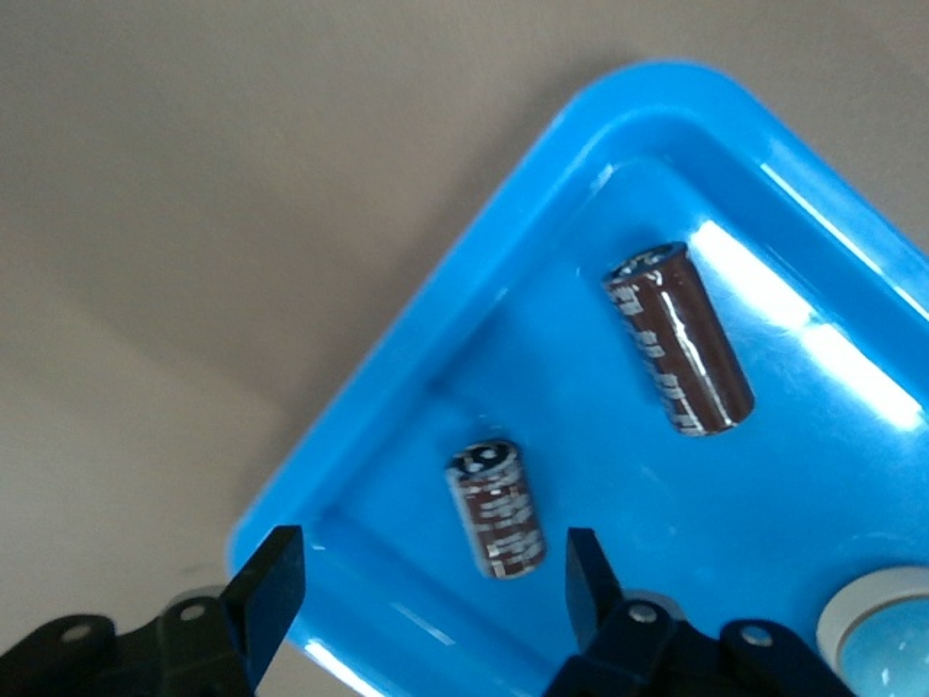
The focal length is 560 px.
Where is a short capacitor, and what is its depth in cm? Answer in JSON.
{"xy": [497, 506], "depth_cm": 20.4}
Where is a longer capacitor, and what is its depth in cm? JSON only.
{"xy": [678, 339], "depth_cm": 17.7}
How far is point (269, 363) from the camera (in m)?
0.23
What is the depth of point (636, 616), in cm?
10.8
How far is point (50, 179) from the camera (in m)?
0.22
